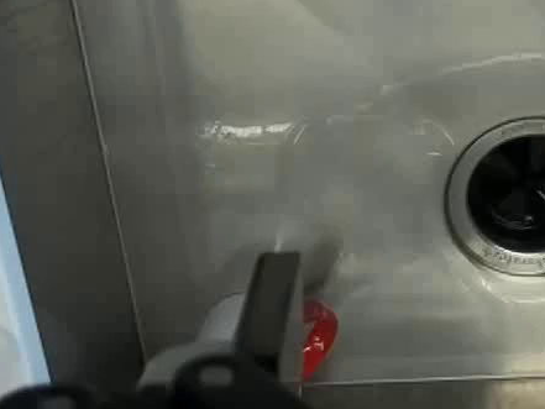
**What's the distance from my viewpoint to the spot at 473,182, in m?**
0.599 m

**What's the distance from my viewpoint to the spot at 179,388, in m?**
0.116 m

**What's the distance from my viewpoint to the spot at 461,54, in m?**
0.561 m

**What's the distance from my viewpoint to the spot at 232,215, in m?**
0.630 m

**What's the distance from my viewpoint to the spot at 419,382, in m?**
0.667 m

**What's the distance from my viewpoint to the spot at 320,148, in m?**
0.601 m

